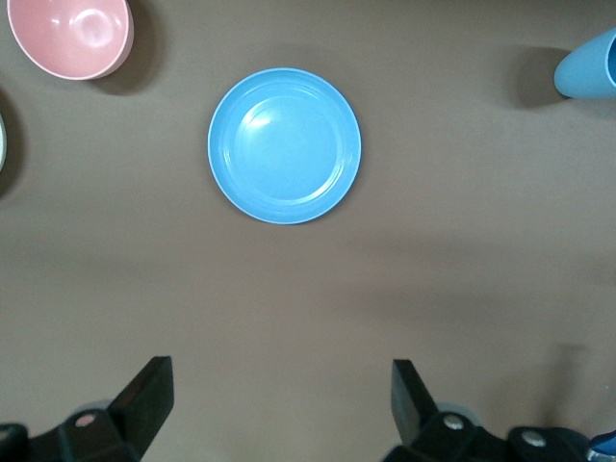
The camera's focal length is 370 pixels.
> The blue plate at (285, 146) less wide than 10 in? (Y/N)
Y
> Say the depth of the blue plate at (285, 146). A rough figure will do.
Around 50 cm.
